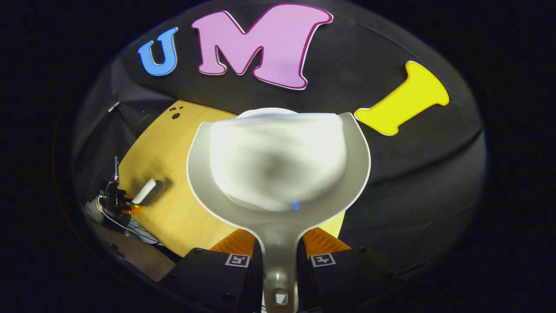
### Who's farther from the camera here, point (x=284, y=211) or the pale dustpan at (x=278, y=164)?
pale dustpan at (x=278, y=164)

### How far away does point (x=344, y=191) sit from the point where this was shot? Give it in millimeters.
134

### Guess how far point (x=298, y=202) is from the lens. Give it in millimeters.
154

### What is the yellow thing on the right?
It is a yellow cutout shaped like a letter I.

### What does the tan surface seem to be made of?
It seems to be made of wood.

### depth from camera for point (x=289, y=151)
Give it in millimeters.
176

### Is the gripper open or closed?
It looks closed around a handle.

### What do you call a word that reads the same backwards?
A palindrome

